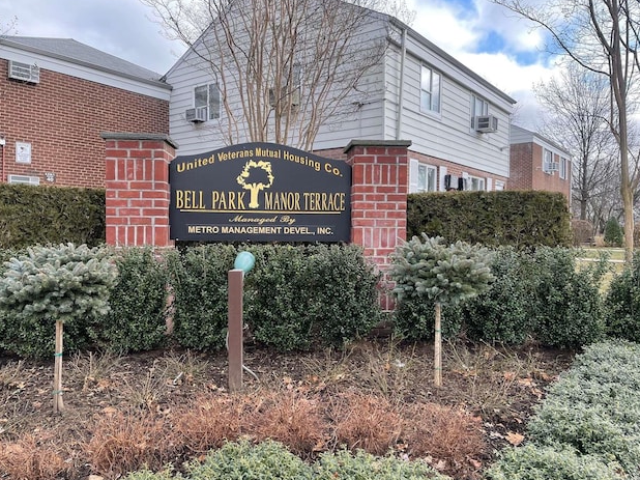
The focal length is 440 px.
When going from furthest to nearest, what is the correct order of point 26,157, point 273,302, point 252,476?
point 26,157, point 273,302, point 252,476

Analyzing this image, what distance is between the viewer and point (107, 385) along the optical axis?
9.54 ft

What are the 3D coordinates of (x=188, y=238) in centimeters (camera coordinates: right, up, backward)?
(-120, 1, -406)

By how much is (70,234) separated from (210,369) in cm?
245

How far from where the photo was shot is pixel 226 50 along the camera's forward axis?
7992mm

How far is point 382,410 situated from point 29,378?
8.02 feet

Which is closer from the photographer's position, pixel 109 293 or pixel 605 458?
pixel 605 458

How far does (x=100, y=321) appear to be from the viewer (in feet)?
11.3

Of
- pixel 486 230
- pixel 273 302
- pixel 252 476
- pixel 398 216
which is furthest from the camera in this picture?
pixel 486 230

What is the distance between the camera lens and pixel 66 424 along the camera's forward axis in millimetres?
2388

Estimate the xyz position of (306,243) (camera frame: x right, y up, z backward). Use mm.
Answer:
(-134, -30, -4274)

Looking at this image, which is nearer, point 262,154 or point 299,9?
point 262,154

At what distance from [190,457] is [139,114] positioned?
11.5 metres

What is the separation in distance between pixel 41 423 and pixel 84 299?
69 cm

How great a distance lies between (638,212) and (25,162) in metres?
36.0

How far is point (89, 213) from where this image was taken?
467 centimetres

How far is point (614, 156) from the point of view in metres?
26.2

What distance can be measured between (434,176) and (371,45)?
3.82 metres

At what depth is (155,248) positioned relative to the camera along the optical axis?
3883mm

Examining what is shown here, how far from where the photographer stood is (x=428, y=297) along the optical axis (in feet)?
10.0

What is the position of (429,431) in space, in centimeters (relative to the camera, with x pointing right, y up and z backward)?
(54, -94, -218)

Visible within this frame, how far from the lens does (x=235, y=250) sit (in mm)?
3631

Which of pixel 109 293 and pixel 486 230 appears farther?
pixel 486 230
